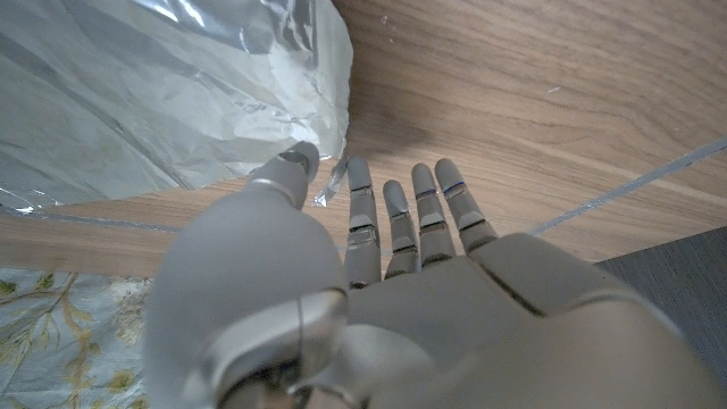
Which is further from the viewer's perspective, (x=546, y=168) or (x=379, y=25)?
(x=546, y=168)

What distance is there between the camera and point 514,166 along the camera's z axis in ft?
0.73

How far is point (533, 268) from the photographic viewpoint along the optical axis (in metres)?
0.07

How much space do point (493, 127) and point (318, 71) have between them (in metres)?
0.13

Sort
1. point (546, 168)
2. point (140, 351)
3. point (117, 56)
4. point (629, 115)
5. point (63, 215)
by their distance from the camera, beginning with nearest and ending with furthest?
point (117, 56) → point (629, 115) → point (546, 168) → point (63, 215) → point (140, 351)

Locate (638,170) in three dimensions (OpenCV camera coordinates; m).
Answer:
(0.252, -0.033, 0.227)

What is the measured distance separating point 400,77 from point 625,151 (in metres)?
0.20

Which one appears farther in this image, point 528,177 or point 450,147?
point 528,177

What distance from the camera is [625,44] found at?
0.444 feet

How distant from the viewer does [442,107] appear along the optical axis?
0.17 meters

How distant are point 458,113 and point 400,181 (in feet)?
0.27

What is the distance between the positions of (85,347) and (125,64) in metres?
0.54

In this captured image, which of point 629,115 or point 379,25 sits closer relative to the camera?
point 379,25

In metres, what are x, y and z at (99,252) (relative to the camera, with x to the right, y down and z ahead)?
(-0.402, 0.059, 0.393)

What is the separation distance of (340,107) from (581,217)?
0.32 meters

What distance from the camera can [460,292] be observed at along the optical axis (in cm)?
6.5

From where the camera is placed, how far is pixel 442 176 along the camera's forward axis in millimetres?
151

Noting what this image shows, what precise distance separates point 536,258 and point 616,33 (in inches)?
5.69

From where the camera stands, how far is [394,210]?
0.501 feet

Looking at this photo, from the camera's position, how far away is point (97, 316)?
45.7 cm

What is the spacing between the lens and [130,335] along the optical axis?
45.2 cm

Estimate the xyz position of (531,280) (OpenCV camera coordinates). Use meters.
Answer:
(0.043, 0.016, 0.063)

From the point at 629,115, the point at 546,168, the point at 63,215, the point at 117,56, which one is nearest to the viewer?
the point at 117,56
